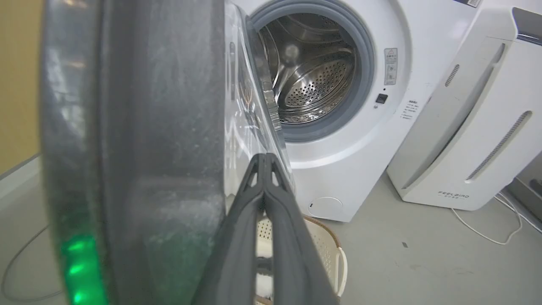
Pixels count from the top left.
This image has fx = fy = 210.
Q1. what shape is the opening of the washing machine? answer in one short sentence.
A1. the opening is round.

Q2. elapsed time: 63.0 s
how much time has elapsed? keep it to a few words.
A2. 63.0 seconds

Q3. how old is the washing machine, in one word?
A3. unknown

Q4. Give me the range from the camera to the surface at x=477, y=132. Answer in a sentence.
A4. The camera is 0.658 m from the surface at x=477, y=132.

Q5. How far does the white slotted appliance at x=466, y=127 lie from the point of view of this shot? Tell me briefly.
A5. Estimated at 0.658 m.

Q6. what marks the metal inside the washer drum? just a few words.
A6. lots of small holes

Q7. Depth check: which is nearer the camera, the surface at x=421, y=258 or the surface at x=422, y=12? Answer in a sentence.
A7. The surface at x=422, y=12 is closer.

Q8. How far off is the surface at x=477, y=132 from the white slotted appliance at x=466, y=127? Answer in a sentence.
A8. That's roughly 0.047 m.

